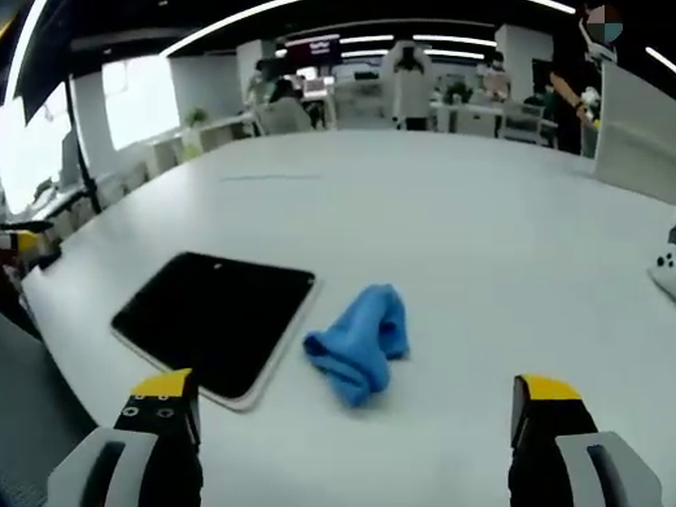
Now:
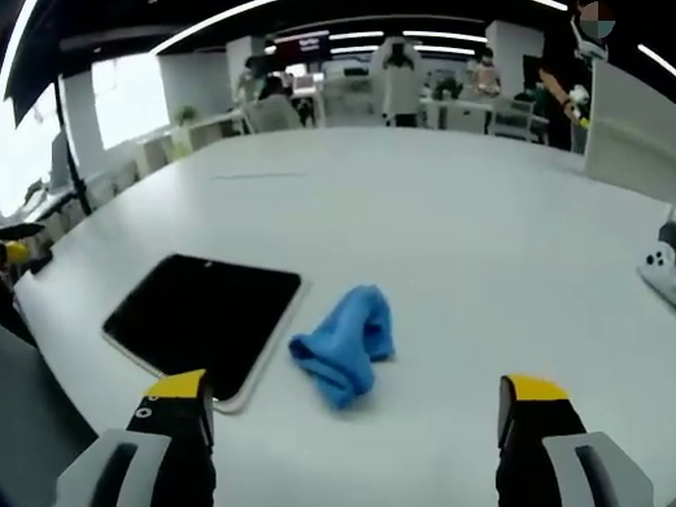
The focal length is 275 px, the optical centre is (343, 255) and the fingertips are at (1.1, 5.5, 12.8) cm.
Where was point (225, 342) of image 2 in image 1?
[236, 340]
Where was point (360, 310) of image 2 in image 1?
[375, 309]
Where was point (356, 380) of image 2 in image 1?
[372, 378]
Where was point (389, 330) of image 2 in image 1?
[404, 328]
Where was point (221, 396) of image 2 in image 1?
[231, 393]
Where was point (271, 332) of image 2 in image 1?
[284, 330]
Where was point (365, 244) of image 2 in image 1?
[378, 244]
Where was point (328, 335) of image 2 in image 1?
[343, 333]
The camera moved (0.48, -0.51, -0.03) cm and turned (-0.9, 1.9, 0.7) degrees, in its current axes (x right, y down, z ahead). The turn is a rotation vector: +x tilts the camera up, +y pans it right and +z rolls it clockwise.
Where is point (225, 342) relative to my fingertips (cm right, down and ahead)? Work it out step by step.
Same point in image 1: (236, 340)
Lens distortion: too large to triangulate
Estimated depth ≈ 22.2 cm
Right of the camera ≈ -10.6 cm
Down from the camera ≈ 7.9 cm
Offset = (right, down, depth) - fingertips = (-10.6, 7.9, 22.2) - (1.1, 5.5, 12.8) = (-11.7, 2.4, 9.4) cm
Between the fingers? no
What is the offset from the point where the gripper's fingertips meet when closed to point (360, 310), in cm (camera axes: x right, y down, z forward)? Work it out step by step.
Same point in image 1: (375, 309)
Lens distortion: small
Without the rotation = (375, 309) rotated by (0.9, -1.9, -0.7) degrees = (366, 304)
Parallax in x = 366 - 360 = 6 px, too small to triangulate
Estimated depth ≈ 21.8 cm
Right of the camera = (x - centre x) * depth / focal length = (360 - 343) * 21.8 / 275 = 1.3 cm
Down from the camera = (y - centre y) * depth / focal length = (310 - 255) * 21.8 / 275 = 4.4 cm
Offset = (right, down, depth) - fingertips = (1.3, 4.4, 21.8) - (1.1, 5.5, 12.8) = (0.2, -1.1, 9.0) cm
Between the fingers? no
